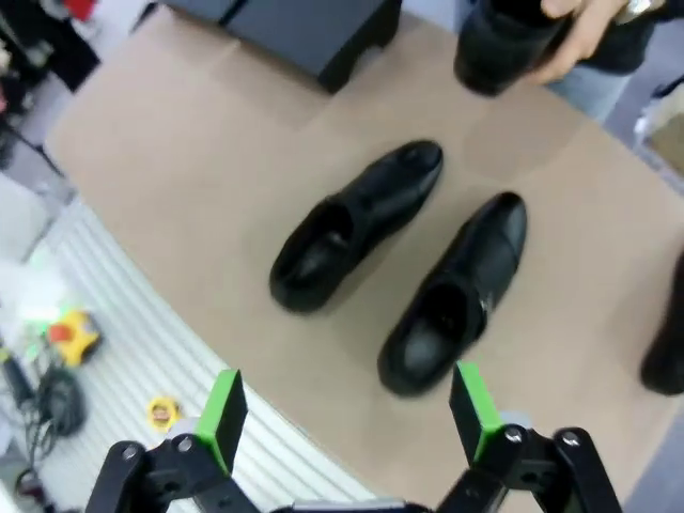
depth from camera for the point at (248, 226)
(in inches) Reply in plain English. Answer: The point at (248, 226) has a depth from the camera of 19.8 inches.
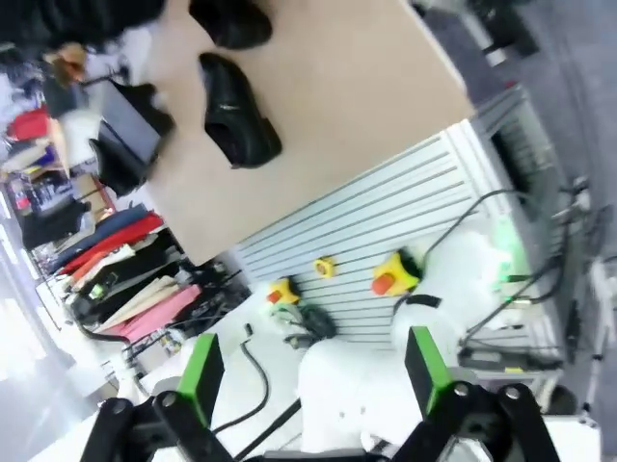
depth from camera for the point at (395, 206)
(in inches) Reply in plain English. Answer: The point at (395, 206) has a depth from the camera of 28.4 inches.
